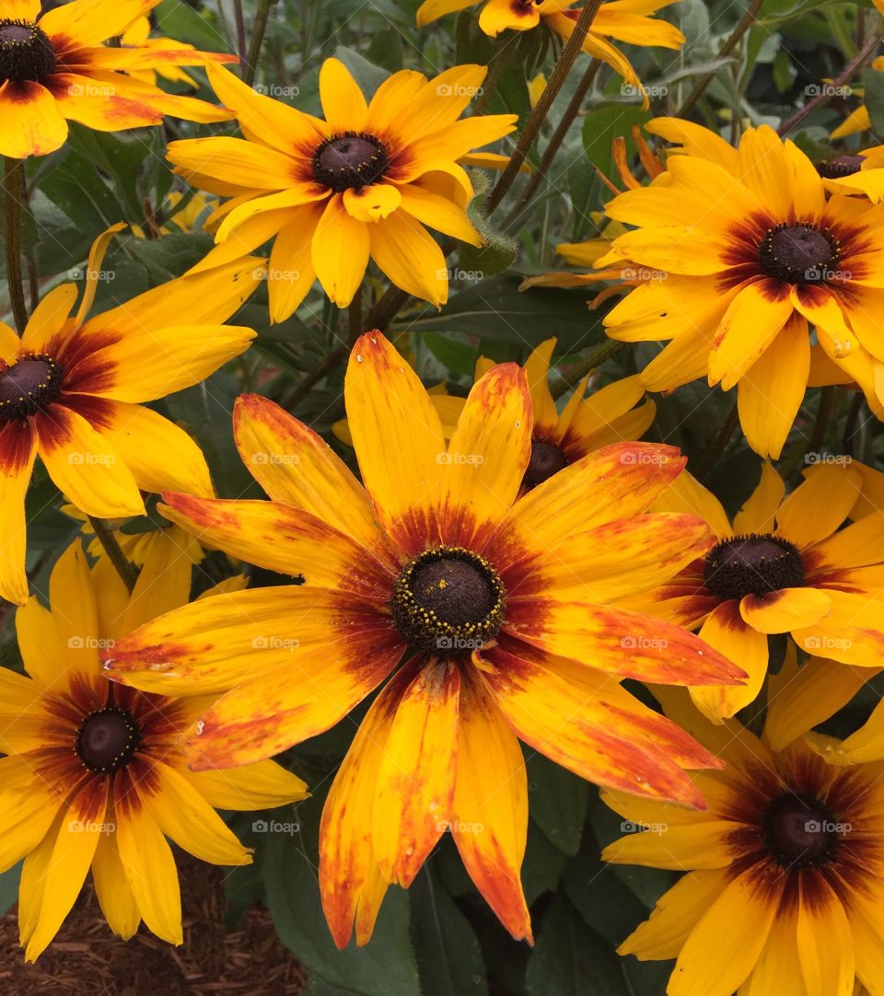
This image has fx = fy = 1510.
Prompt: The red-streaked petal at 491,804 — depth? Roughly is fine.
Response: That's 29 centimeters.

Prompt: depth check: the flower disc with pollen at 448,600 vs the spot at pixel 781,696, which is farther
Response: The spot at pixel 781,696 is further away.

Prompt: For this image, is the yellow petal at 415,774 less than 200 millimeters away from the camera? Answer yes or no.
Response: No.

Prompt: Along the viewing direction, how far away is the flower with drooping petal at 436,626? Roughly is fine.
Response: It's 30 centimeters away.

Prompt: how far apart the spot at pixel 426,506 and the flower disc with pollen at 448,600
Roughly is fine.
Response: ~3 centimeters

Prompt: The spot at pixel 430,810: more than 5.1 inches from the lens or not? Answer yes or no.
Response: Yes.

